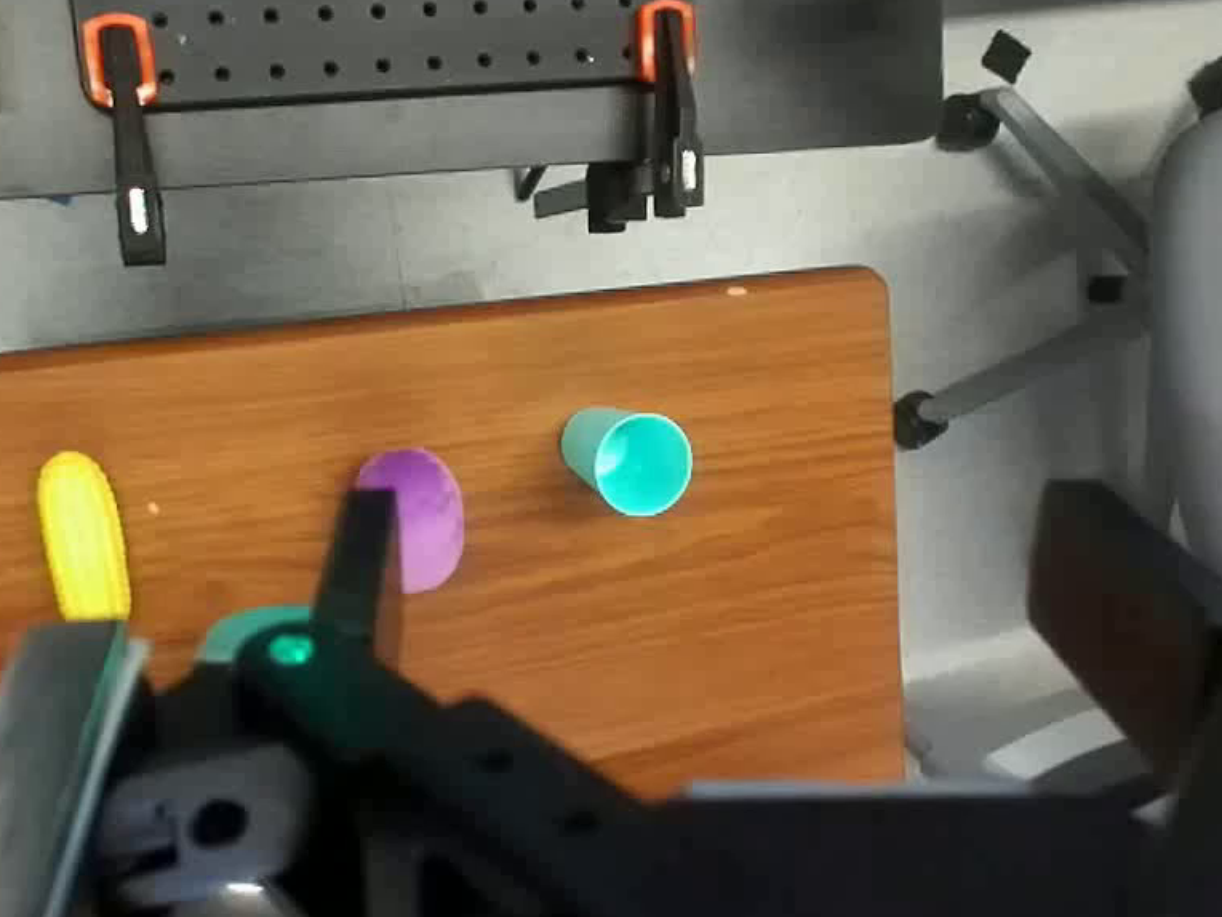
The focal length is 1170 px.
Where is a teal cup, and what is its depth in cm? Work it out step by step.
Location: (622, 447)
Edges: (618, 511), (631, 412)
Span in pixels = sqrt((631 - 618)^2 + (511 - 412)^2) = 100 px
Actual span ≈ 5.1 cm
Depth = focal length * actual span / span in pixels = 1170 * 5.1 / 100 = 59.7 cm
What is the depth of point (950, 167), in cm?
149.4
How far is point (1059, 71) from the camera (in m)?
1.528
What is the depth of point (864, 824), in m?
0.095
